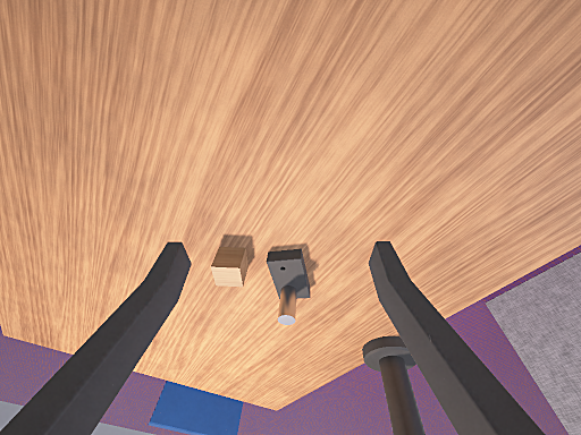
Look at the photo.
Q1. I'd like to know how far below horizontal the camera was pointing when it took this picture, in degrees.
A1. 53

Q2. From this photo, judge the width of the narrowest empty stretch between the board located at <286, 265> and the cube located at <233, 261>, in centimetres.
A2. 2.8

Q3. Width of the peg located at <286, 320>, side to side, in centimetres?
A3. 2.1

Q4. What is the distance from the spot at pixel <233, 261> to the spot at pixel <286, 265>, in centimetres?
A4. 6.4

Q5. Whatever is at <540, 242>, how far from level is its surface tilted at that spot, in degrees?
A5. 0

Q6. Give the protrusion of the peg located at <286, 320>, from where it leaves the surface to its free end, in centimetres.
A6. 4.2

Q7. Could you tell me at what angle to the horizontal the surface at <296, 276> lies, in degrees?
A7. 0

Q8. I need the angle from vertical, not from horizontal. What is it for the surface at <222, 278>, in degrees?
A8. 90

